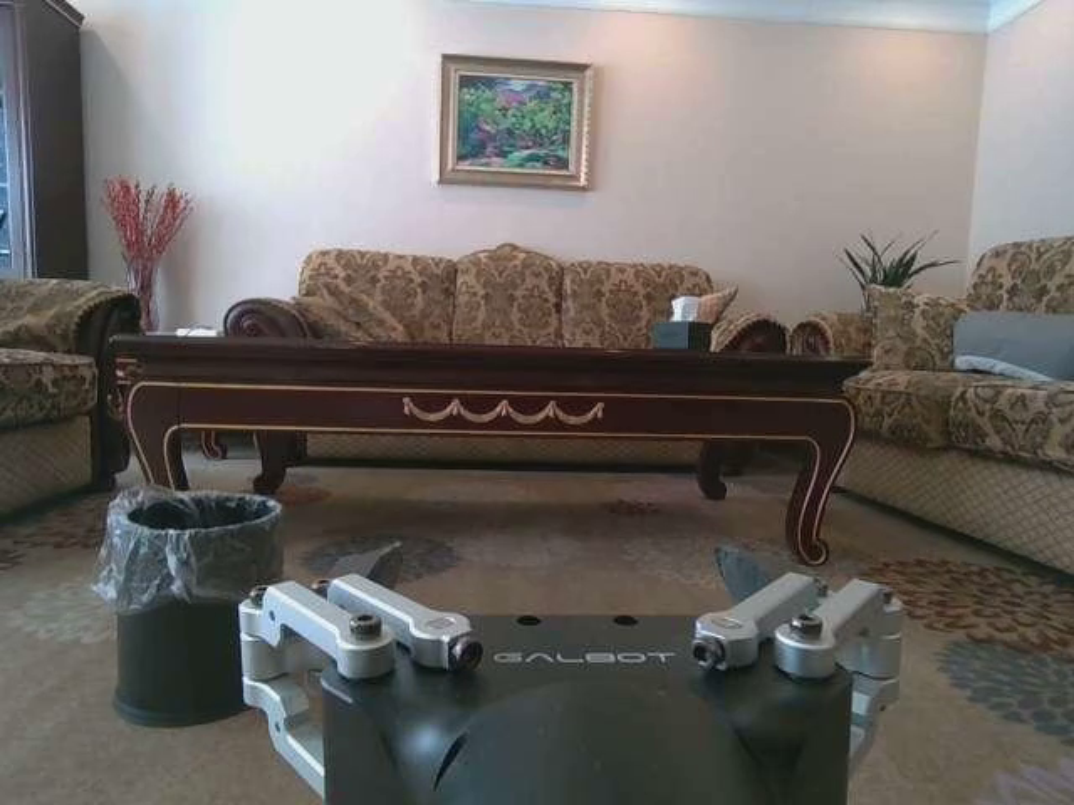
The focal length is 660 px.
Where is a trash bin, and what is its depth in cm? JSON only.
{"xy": [185, 554], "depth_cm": 80.9}
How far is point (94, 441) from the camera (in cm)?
198.6
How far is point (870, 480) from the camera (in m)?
2.13
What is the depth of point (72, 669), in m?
0.98
